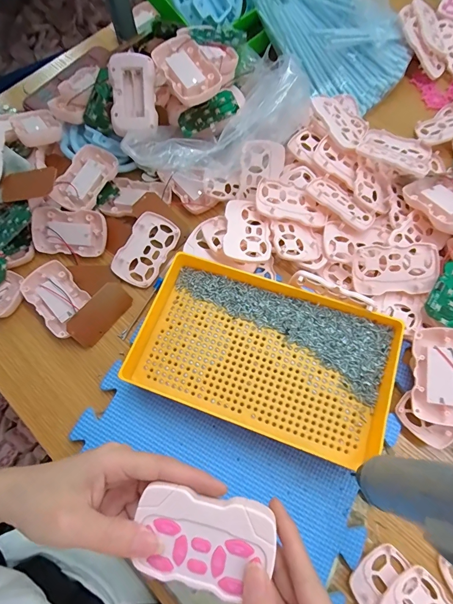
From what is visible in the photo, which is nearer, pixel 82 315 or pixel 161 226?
pixel 82 315

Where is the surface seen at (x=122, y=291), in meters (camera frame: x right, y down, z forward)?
(-0.119, -0.012, 0.389)

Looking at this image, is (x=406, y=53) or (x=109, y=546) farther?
(x=406, y=53)

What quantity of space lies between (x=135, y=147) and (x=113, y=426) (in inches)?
11.91

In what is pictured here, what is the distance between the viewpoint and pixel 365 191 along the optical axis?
421 millimetres

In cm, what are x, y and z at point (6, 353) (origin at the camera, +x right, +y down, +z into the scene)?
(-25.1, 5.9, 38.7)

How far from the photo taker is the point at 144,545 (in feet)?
0.673

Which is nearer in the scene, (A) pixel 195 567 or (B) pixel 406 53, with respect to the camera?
(A) pixel 195 567

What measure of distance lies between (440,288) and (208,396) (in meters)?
0.267

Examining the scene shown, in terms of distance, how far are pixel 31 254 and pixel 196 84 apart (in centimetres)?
28.0

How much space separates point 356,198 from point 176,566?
0.401 metres

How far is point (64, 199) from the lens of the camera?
415mm

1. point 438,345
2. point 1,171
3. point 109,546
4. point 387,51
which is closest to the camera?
point 109,546

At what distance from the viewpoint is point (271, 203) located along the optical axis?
399 millimetres

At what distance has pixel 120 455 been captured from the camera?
0.221 metres

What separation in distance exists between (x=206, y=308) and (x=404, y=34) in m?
0.484

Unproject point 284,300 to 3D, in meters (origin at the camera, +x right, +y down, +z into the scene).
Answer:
(0.062, -0.002, 0.363)

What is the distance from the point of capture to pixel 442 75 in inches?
20.16

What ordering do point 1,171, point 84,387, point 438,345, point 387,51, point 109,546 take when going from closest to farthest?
point 109,546 < point 438,345 < point 84,387 < point 1,171 < point 387,51

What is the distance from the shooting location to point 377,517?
1.027ft

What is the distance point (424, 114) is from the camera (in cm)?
49.3

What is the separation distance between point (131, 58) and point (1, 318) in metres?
0.334

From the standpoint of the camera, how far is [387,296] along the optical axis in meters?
0.379
